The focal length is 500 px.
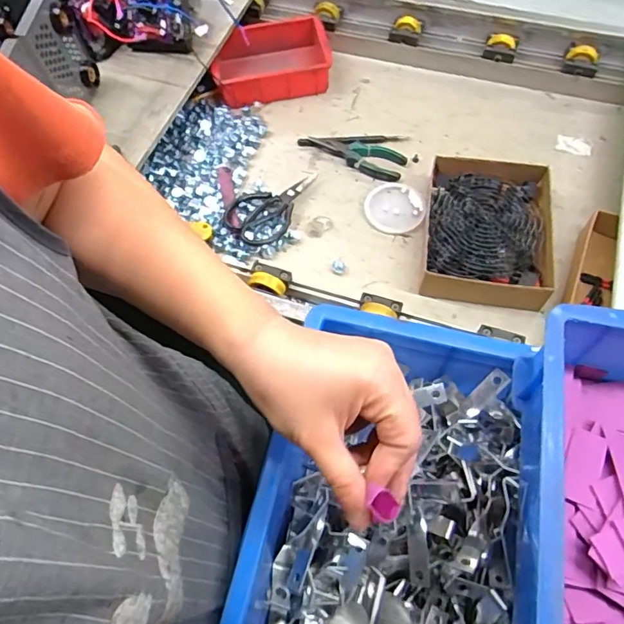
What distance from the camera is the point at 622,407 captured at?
36.4cm

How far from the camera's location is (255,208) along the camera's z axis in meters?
0.739

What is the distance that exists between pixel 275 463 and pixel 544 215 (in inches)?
20.81

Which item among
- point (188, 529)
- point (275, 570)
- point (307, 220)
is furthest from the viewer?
point (307, 220)

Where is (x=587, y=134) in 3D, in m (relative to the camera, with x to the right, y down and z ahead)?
(0.437, -0.281, 0.788)

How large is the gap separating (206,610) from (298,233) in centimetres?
50.9

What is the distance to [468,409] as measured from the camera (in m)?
0.410

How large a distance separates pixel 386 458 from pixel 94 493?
140 millimetres

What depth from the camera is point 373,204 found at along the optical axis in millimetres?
748

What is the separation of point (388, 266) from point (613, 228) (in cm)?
30.8

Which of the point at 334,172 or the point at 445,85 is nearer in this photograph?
the point at 334,172

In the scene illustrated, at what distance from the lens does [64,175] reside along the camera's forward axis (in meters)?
0.272

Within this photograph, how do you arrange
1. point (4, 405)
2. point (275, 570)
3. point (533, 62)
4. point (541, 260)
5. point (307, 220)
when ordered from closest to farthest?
1. point (4, 405)
2. point (275, 570)
3. point (541, 260)
4. point (307, 220)
5. point (533, 62)

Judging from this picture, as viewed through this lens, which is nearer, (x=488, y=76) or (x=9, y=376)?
(x=9, y=376)

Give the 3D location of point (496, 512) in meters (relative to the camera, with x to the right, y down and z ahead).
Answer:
(0.151, 0.163, 0.404)

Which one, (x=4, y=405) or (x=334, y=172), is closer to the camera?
(x=4, y=405)

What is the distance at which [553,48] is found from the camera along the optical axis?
82.0cm

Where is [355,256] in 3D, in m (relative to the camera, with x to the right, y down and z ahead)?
(0.062, -0.078, 0.709)

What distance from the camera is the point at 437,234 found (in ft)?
2.191

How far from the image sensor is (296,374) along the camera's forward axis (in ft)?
0.851

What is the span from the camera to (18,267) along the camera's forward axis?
19.8cm

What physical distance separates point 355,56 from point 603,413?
770 mm

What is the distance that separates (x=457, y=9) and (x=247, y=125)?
1.322 ft
